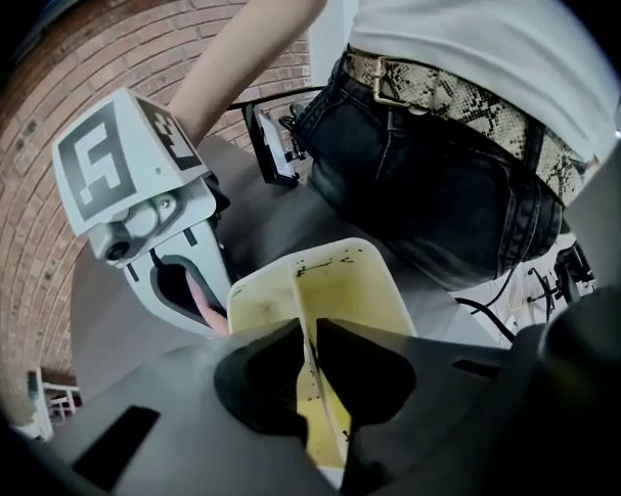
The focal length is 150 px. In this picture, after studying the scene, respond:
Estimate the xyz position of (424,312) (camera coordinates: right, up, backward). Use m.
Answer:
(0.147, -0.085, -0.168)

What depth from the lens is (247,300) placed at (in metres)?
0.114

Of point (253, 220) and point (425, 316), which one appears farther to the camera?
point (253, 220)

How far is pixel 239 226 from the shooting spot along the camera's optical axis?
23.6 centimetres

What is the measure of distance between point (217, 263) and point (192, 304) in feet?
0.181

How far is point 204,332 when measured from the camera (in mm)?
118

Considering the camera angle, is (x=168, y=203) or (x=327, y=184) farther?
(x=327, y=184)

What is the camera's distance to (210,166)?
337 mm

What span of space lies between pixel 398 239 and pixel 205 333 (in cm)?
24.6

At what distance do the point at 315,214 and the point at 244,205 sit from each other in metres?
0.130

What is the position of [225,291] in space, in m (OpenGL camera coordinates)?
(-0.069, -0.037, -0.115)

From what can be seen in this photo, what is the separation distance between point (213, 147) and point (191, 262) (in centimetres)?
49.7

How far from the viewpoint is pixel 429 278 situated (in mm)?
187

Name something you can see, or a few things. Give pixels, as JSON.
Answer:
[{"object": "pale yellow box", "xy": [331, 280]}]

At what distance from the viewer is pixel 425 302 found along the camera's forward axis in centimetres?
17.4

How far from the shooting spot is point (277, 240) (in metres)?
0.221

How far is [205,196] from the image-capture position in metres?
0.091
